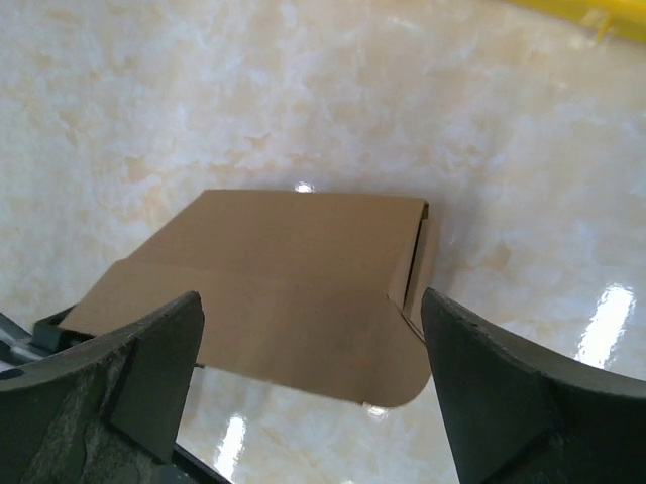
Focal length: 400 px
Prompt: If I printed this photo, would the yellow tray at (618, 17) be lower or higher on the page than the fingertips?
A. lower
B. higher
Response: B

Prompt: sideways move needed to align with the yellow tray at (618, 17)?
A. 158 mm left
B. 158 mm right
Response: B

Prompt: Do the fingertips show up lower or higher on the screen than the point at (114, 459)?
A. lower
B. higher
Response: B

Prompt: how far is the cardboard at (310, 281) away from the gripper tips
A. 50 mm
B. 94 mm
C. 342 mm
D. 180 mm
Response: A

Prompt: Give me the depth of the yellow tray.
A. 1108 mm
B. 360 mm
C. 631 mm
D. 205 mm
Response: D

